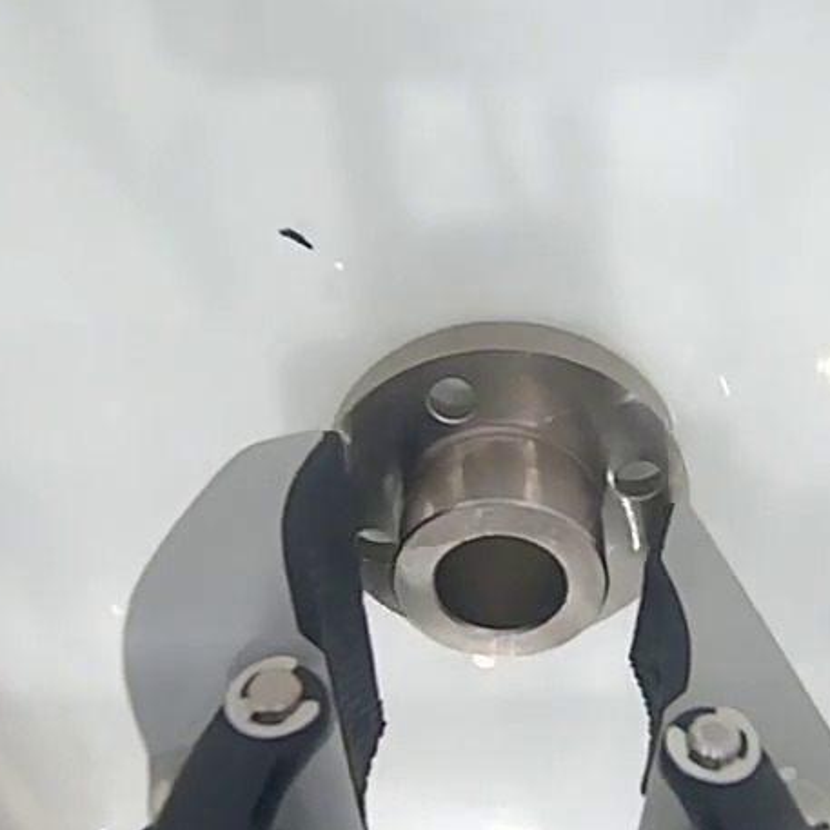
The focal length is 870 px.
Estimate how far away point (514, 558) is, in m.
0.124
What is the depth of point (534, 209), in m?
0.113
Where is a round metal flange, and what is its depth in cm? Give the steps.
Pixel: (518, 460)
Endpoints: (491, 324), (542, 649)
Size in pixels = √((542 − 491)² + (649 − 324)²) = 329 px
Real size ≈ 4.8 cm
Depth = focal length × real size / size in pixels = 870 × 4.8 / 329 = 12.7 cm
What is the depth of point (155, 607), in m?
0.097
